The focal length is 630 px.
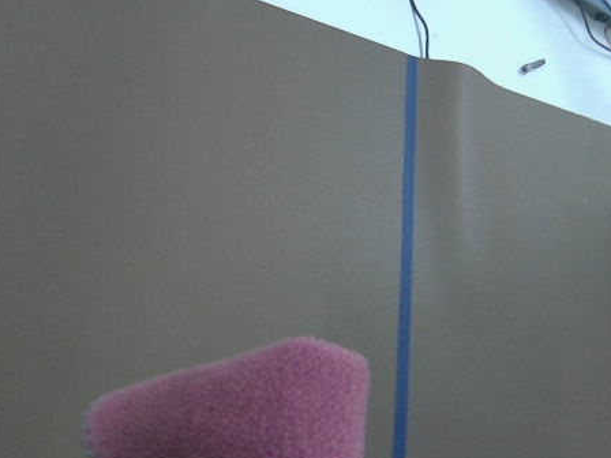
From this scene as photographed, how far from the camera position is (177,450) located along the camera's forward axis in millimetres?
160

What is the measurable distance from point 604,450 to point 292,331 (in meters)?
0.273

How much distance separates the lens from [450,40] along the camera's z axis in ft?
2.557

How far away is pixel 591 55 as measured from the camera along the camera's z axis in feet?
2.868

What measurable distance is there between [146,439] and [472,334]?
1.241 ft

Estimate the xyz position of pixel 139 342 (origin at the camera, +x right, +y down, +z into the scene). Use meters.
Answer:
(-0.105, 0.072, 0.398)

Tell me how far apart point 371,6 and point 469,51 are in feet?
0.444

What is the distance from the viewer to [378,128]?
1.776 feet

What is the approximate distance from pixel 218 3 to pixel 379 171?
0.634 feet

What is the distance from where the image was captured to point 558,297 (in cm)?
54.8

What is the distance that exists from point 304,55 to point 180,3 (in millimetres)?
110

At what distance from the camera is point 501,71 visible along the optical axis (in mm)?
792

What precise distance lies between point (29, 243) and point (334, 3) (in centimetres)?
47.4

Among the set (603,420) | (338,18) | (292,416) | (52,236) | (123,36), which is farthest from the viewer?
(338,18)

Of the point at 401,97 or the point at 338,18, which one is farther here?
the point at 338,18

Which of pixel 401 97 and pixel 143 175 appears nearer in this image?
pixel 143 175

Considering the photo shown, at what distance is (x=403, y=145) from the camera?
54.6 cm

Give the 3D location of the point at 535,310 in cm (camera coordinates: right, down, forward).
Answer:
(19.0, 6.7, 53.3)

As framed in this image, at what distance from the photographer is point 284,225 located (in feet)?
1.546

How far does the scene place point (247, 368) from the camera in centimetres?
16.2

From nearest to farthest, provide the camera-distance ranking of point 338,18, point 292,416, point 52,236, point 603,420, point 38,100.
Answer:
1. point 292,416
2. point 52,236
3. point 38,100
4. point 603,420
5. point 338,18

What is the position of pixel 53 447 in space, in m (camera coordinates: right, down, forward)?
(-0.144, 0.126, 0.357)

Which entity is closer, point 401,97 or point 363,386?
point 363,386
